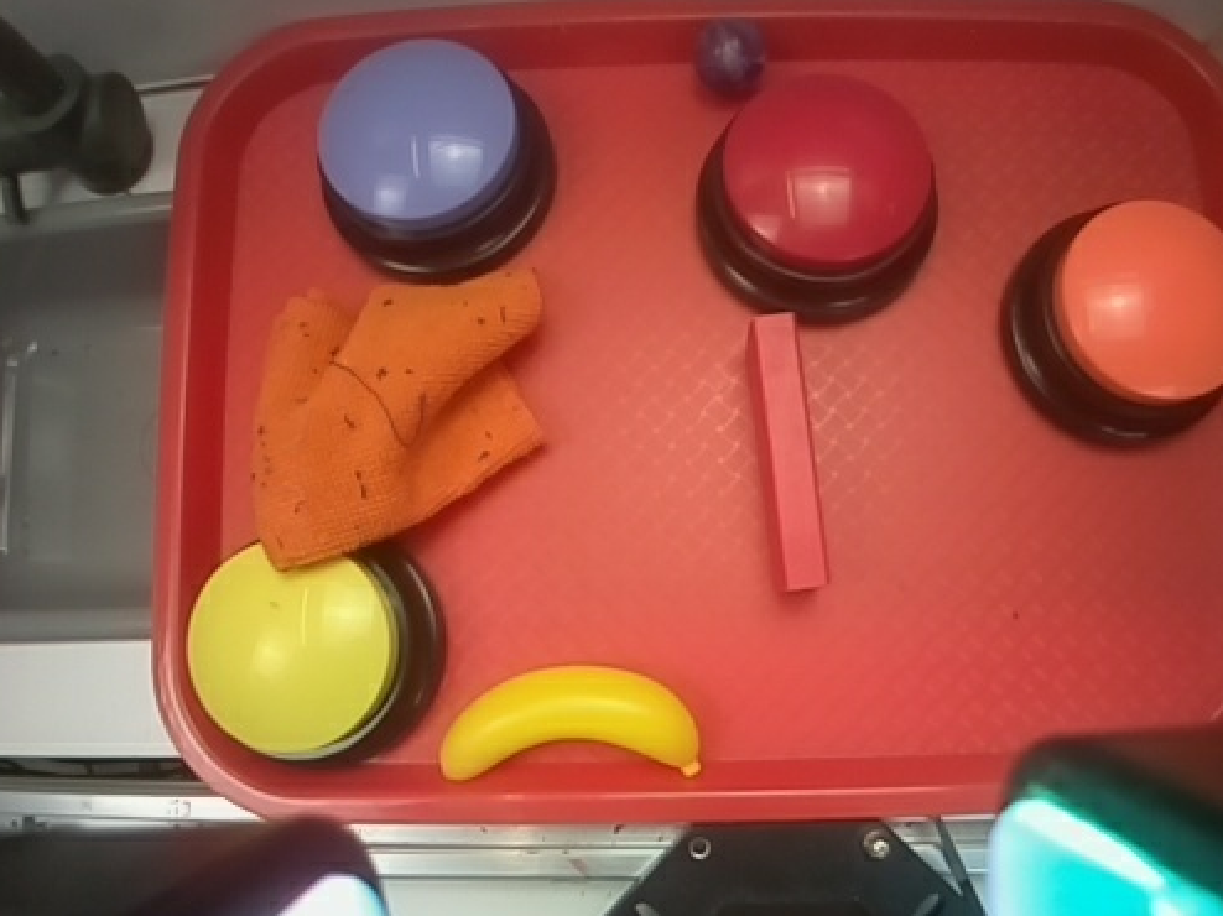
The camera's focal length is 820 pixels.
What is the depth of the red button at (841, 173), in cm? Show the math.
Actual size ~ 7.6 cm
Edges: (724, 173), (932, 173)
Size in pixels = 932 - 724 = 208 px
Depth = focal length * actual size / size in pixels = 820 * 7.6 / 208 = 30.0 cm
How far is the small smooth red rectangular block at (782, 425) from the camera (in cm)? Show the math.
Actual size ~ 10.1 cm
Edges: (767, 315), (805, 587)
Size in pixels = sqrt((805 - 767)**2 + (587 - 315)**2) = 275 px
Depth = focal length * actual size / size in pixels = 820 * 10.1 / 275 = 30.1 cm
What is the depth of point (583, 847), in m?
0.322
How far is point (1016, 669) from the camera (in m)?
0.309
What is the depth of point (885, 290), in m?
0.309
